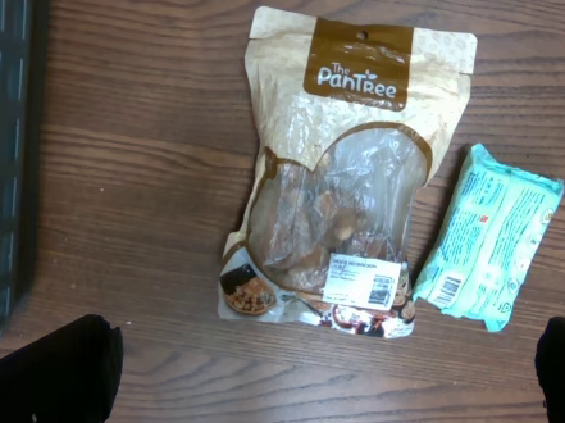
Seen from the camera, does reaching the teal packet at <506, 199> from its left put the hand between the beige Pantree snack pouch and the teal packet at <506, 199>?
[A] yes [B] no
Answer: A
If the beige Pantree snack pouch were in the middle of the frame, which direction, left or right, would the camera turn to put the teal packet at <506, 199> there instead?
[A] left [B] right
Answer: B
